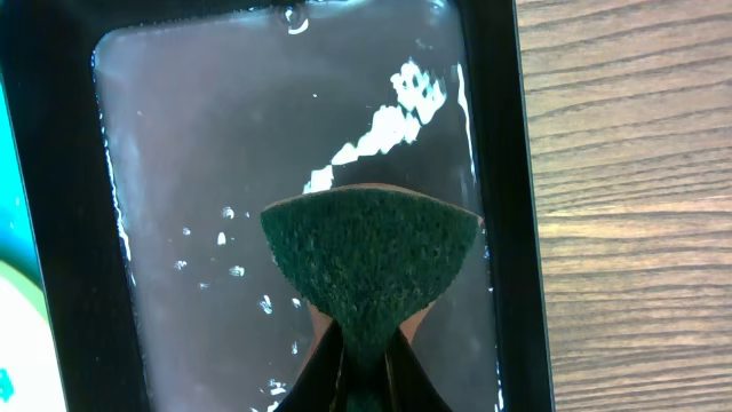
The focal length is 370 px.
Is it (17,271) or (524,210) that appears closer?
(524,210)

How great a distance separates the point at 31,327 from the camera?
0.573 feet

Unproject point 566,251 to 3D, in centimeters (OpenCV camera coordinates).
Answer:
(9.8, 2.2, 17.8)

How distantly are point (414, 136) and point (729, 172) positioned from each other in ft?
0.49

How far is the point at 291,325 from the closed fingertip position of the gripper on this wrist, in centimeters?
9.3

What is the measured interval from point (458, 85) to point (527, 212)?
68 mm

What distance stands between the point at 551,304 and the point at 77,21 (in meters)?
0.25

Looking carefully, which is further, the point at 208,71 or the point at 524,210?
the point at 208,71

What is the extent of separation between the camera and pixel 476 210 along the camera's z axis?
0.17 metres

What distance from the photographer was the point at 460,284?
176 millimetres

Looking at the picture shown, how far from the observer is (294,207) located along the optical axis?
91 mm

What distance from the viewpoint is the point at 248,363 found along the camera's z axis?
0.590 ft

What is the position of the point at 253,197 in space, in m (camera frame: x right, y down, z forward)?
(-0.051, -0.003, 0.174)

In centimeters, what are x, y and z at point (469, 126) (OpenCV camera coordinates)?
(4.9, -3.6, 17.1)

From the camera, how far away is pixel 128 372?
169mm

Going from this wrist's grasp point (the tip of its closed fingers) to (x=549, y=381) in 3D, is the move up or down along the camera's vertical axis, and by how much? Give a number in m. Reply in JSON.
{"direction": "down", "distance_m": 0.032}

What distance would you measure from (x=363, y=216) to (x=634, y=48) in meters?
0.17

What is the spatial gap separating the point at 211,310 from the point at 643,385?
8.48 inches

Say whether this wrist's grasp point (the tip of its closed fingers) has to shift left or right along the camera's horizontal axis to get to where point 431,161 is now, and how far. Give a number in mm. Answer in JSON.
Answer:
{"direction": "right", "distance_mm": 32}

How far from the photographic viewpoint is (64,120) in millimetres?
154

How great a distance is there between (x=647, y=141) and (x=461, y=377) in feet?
0.47

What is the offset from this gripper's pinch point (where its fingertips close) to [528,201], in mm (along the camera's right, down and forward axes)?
(62, -36, 42)

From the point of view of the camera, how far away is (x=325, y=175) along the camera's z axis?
173 mm

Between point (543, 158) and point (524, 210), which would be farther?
point (543, 158)

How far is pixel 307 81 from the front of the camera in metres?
0.17
